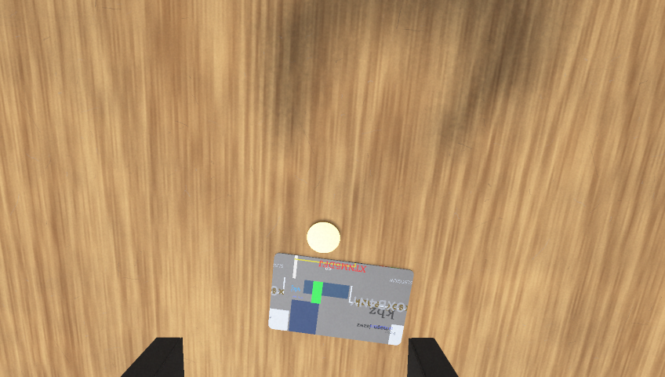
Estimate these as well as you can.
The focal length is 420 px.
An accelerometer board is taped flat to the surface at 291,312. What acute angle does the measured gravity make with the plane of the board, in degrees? 90 degrees.
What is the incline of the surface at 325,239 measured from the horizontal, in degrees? 0 degrees.
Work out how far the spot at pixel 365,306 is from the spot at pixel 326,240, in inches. 2.0 in.
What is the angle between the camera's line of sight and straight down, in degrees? 17 degrees.
